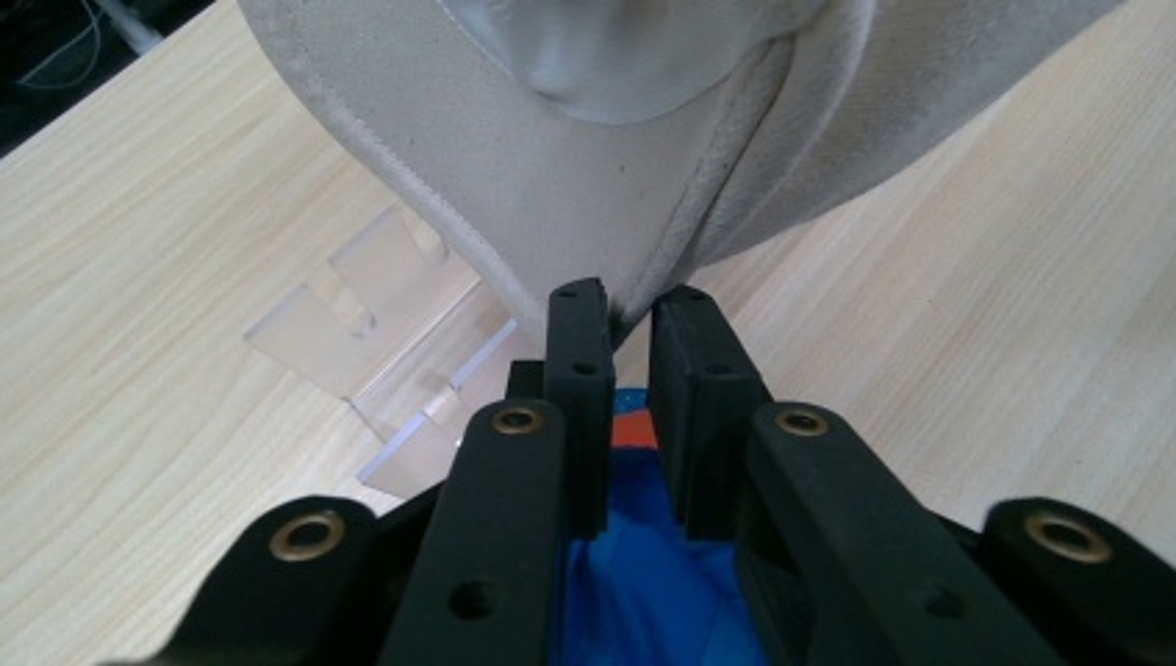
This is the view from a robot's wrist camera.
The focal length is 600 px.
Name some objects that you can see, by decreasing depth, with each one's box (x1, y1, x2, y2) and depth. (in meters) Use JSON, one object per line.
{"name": "clear plastic stand", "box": [247, 208, 535, 500], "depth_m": 0.244}
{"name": "blue cloth", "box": [563, 450, 766, 666], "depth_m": 0.174}

